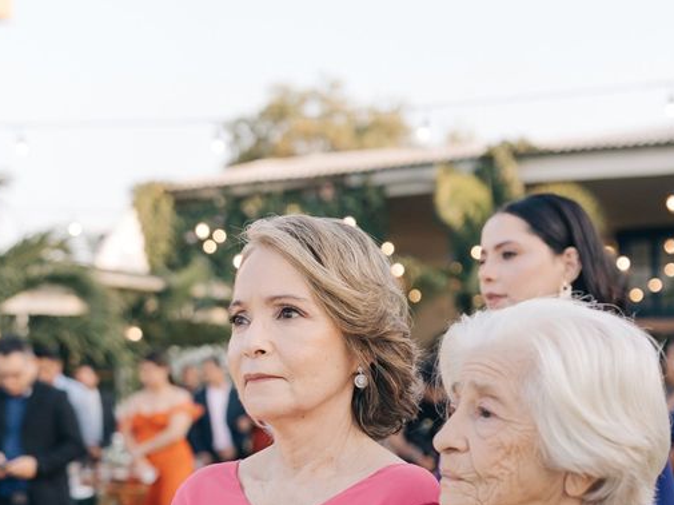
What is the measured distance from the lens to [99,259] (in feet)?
75.6

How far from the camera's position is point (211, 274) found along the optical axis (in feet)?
68.6

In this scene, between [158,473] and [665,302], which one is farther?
[665,302]

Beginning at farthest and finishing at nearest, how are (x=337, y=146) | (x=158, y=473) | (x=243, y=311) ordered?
(x=337, y=146) → (x=158, y=473) → (x=243, y=311)

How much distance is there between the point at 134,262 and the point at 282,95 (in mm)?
17854

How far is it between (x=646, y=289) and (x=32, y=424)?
53.5 ft

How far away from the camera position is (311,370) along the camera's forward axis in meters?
2.13

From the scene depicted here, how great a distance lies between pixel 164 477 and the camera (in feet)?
28.1

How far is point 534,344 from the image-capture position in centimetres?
160

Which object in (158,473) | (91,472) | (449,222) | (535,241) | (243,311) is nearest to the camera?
(243,311)

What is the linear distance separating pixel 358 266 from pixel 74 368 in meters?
14.1

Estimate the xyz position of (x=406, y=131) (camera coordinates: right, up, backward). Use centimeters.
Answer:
(257, 446, -4080)

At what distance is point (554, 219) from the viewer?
2962 millimetres

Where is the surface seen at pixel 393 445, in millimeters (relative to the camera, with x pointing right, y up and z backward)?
(309, -1062, -6078)

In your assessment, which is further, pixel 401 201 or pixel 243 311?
pixel 401 201

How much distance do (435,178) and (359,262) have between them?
17.6m

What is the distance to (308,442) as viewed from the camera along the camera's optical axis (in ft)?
7.15

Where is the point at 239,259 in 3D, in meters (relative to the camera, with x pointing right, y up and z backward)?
(-0.21, -0.02, -2.33)

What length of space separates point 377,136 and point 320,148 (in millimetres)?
2286

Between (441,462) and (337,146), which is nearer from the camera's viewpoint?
(441,462)

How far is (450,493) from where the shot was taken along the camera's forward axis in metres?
1.61

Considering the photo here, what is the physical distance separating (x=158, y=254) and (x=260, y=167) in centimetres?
396

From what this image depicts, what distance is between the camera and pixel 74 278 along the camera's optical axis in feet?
48.5
